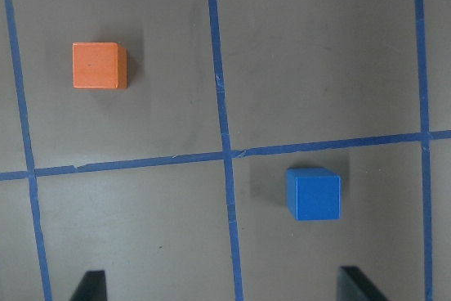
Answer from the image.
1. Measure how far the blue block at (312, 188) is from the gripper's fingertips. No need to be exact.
approx 28 cm
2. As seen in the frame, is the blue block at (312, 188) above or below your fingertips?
above
